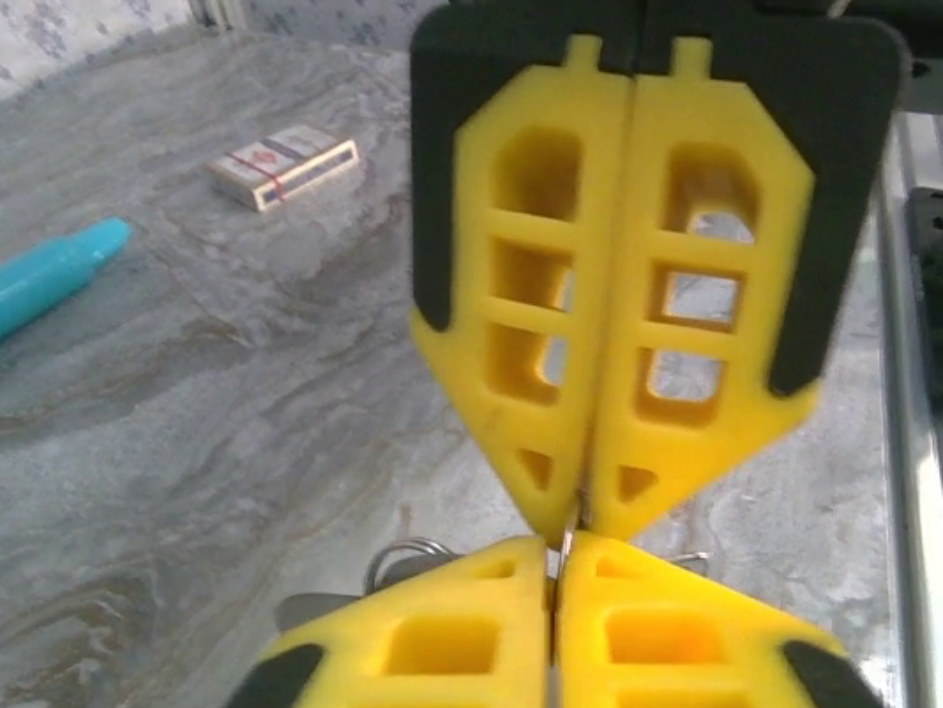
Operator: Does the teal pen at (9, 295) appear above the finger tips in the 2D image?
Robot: Yes
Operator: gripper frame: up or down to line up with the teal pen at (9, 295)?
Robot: Down
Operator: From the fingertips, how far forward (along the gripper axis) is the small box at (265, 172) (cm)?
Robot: 39.6cm
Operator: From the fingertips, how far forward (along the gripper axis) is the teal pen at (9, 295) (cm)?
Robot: 26.4cm
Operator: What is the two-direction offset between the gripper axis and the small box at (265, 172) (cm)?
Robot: Left by 19.2cm, then down by 4.4cm
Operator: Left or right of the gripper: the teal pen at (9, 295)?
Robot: Left
